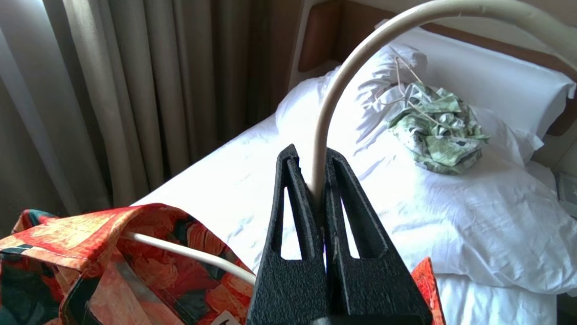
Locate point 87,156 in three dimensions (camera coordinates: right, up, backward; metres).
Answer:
(-0.995, 0.027, -1.617)

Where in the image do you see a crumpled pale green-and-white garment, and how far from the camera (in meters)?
[438,127], 0.893 meters

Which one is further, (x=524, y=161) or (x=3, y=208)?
(x=3, y=208)

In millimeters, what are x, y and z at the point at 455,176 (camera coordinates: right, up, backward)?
(446, -37, -878)

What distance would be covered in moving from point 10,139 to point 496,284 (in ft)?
6.054

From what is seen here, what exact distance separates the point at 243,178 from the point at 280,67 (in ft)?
3.624

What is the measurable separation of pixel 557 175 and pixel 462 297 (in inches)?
36.66

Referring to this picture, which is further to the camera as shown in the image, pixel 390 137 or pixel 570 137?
pixel 570 137

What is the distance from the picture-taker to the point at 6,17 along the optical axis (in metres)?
1.230

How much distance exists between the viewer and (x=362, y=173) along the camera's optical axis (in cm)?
96.3

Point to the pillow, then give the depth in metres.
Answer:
(471, 81), 1.260 metres

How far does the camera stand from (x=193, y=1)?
65.06 inches

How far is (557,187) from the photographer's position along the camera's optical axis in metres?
1.363

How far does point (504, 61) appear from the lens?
1.202m

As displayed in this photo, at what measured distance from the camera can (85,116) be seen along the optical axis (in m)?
1.577

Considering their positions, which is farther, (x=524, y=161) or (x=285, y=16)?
(x=285, y=16)

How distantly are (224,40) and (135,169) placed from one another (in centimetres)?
83.7

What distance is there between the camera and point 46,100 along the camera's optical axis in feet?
4.653

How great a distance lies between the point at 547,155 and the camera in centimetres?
144.6
